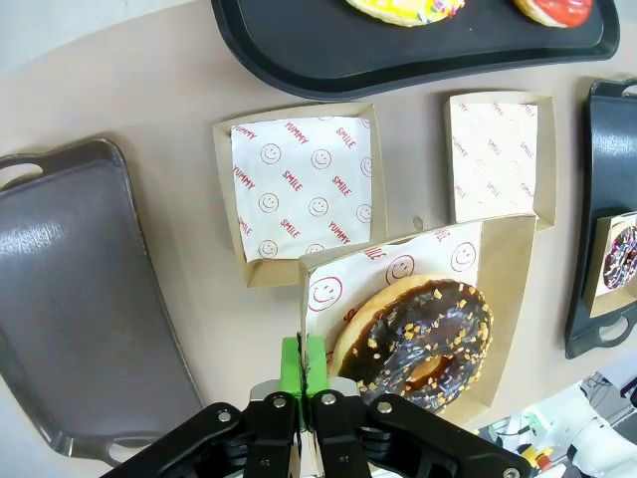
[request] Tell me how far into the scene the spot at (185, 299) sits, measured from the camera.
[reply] 343 mm
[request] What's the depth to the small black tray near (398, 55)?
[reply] 293 mm
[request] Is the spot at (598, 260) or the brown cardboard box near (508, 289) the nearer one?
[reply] the brown cardboard box near (508, 289)
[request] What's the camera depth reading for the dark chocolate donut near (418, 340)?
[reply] 150 mm
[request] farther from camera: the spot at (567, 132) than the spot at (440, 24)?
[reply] yep
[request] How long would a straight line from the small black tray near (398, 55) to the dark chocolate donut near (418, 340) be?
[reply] 262 mm
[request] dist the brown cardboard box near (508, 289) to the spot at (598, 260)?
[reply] 313 mm
